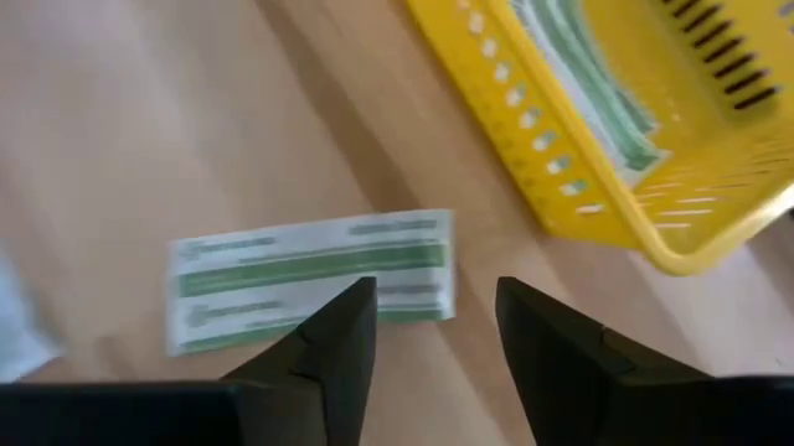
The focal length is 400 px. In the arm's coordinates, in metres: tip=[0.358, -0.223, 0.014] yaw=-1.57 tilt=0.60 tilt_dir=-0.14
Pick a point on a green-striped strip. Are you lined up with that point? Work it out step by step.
Green-striped strip: pixel (410, 258)
Spot straight below the gripper: (430, 296)
Error right in the picture ≈ -0.007 m
Error up in the picture ≈ 0.012 m
Picture right, in the arm's axes = (cos(yaw), sin(yaw)) = (cos(-1.57), sin(-1.57)) = (0.001, -1.000)
Picture up, in the arm's axes = (-sin(yaw), cos(yaw)) = (1.000, 0.001)
Move = error right · picture right + error up · picture up = -0.007 · (0.001, -1.000) + 0.012 · (1.000, 0.001) = (0.012, 0.007) m
New position = tip + move = (0.358, -0.223) + (0.012, 0.007) = (0.370, -0.216) m
Distance to move = √(0.012² + 0.007²) = 0.014 m
Lined up (within 0.02 m)? 0.014 < 0.02, so yes
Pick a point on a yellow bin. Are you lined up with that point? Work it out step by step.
Yellow bin: pixel (699, 53)
Spot straight below the gripper: (430, 296)
Error right in the picture ≈ 0.100 m
Error up in the picture ≈ 0.090 m
Picture right, in the arm's axes = (cos(yaw), sin(yaw)) = (cos(-1.57), sin(-1.57)) = (0.001, -1.000)
Picture up, in the arm's axes = (-sin(yaw), cos(yaw)) = (1.000, 0.001)
Move = error right · picture right + error up · picture up = 0.100 · (0.001, -1.000) + 0.090 · (1.000, 0.001) = (0.090, -0.100) m
New position = tip + move = (0.358, -0.223) + (0.090, -0.100) = (0.448, -0.323) m
Distance to move = √(0.090² + (-0.100)²) = 0.135 m
Lined up (within 0.02 m)? 0.135 ≥ 0.02, so no
